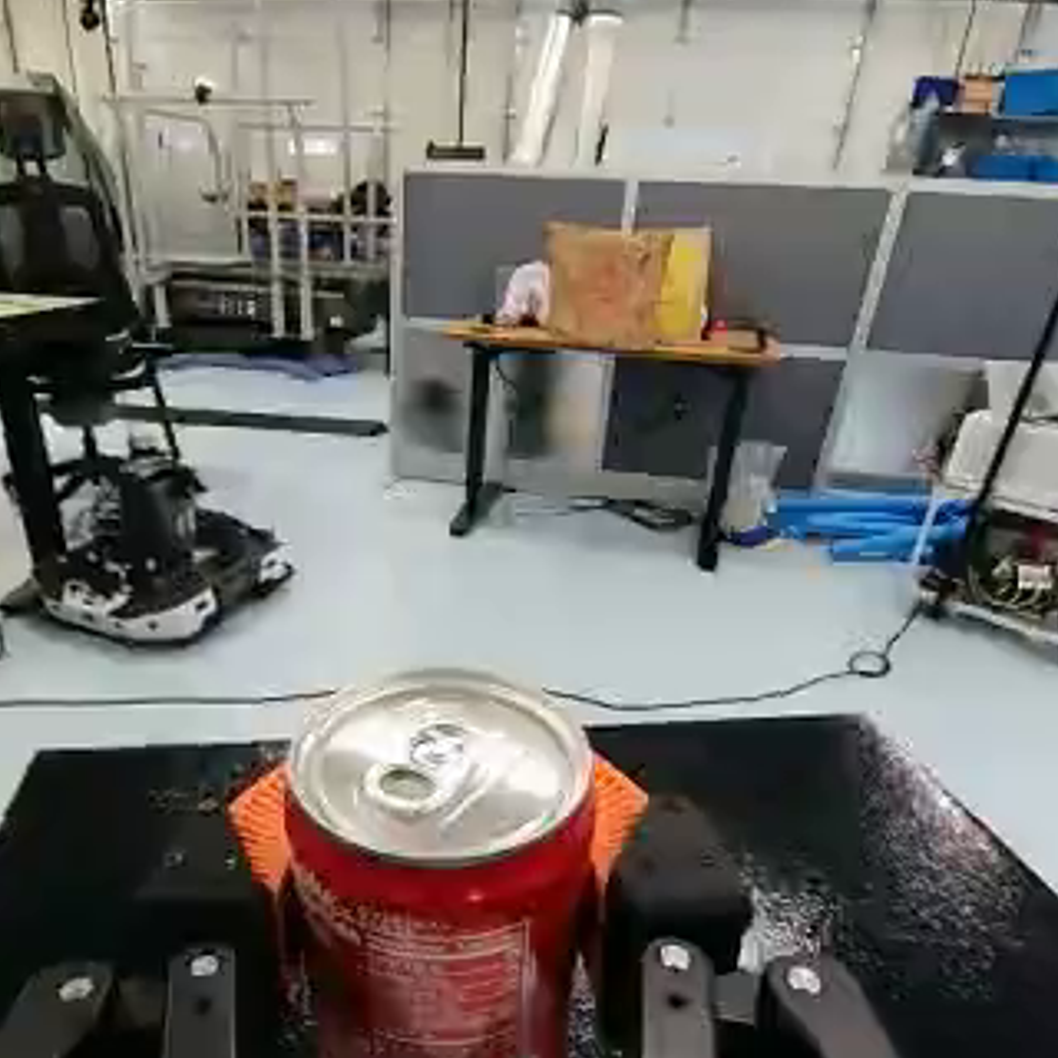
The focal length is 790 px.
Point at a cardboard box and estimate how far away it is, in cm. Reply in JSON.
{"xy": [606, 289], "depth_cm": 226.0}
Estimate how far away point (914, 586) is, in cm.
269.7
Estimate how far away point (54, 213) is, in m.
2.200
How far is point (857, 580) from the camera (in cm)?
272.6
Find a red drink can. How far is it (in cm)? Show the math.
Location: (431, 970)
Edge pixels: (312, 937), (576, 937)
Size in the image = 576 - 312 = 264 px
Real size ≈ 4.7 cm
Distance from the camera = focal length · real size / size in the image = 790 · 4.7 / 264 = 14.1 cm
